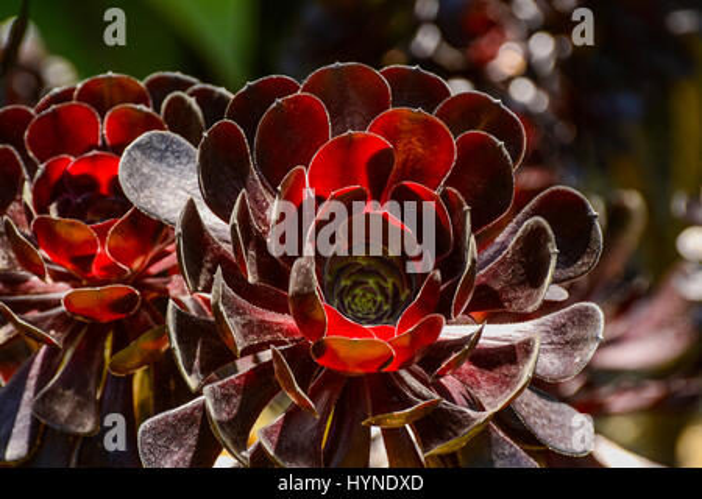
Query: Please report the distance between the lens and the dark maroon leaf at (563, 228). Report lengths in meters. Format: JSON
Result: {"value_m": 0.529}
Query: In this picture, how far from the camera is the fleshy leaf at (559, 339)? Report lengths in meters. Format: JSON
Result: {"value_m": 0.509}
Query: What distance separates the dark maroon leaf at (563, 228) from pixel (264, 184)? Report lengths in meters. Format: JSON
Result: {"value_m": 0.114}
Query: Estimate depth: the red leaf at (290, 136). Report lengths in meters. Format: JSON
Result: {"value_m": 0.518}
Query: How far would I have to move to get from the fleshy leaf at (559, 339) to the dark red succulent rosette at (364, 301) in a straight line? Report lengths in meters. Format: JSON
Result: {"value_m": 0.073}
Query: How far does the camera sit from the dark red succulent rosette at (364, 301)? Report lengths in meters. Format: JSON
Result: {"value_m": 0.524}
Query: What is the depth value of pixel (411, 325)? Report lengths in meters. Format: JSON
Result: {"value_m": 0.500}
